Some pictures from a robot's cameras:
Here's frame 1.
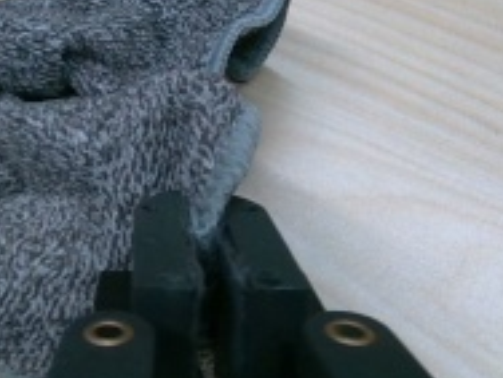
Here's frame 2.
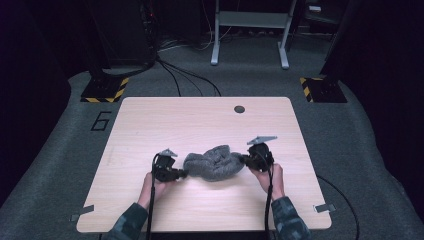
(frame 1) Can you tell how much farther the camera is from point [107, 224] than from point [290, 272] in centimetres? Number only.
4.1
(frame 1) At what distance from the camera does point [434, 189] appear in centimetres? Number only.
18.8
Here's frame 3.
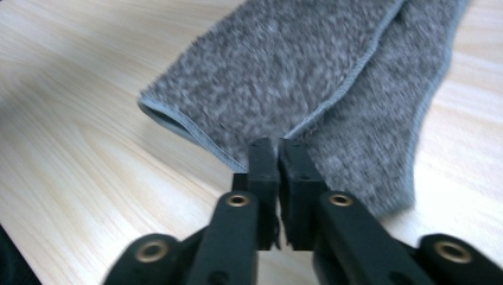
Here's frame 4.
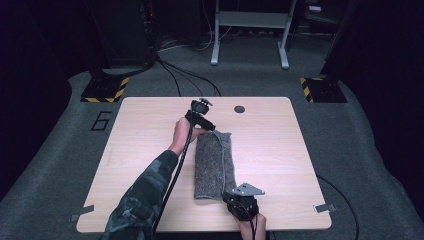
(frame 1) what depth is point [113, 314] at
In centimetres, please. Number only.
7.5
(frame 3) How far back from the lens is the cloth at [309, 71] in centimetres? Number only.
16.9
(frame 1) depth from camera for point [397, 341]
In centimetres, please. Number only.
7.6
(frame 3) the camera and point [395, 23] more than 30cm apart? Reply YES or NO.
NO
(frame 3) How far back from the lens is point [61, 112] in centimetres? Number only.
19.5
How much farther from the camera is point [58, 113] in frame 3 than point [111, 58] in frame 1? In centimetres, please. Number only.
2.7
